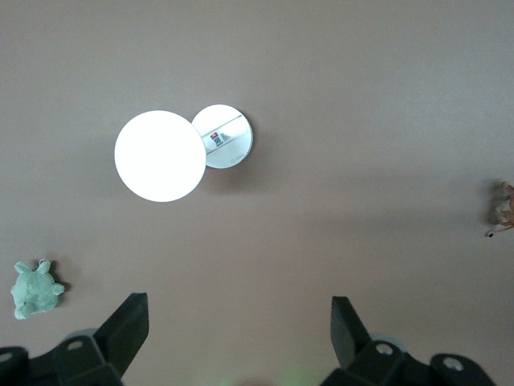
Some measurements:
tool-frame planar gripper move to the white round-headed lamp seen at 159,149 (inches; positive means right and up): -5, 4
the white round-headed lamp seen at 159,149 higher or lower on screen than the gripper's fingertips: higher
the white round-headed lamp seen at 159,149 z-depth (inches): 16
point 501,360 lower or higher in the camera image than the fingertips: lower
